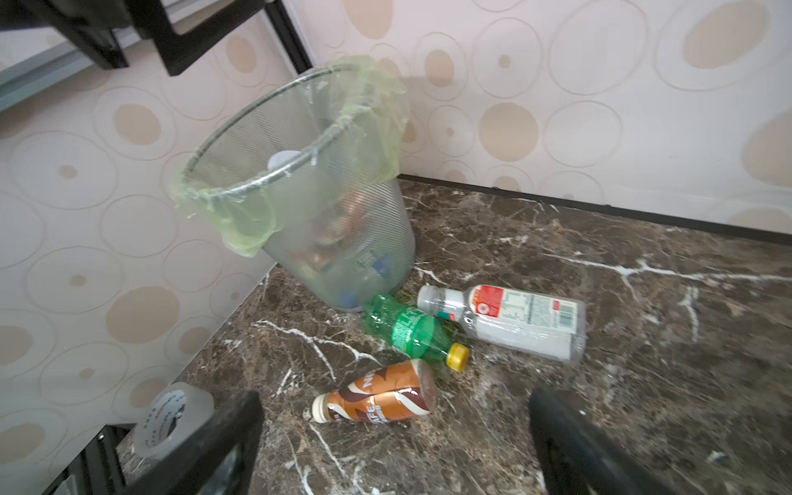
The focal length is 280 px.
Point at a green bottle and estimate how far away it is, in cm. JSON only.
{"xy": [407, 331], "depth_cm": 36.3}
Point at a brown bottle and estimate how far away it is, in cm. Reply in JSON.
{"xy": [377, 398], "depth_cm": 32.6}
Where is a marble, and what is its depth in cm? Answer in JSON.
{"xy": [643, 343], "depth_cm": 32.3}
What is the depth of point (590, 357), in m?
0.332
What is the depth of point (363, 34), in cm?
51.2
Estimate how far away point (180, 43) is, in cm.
17.3
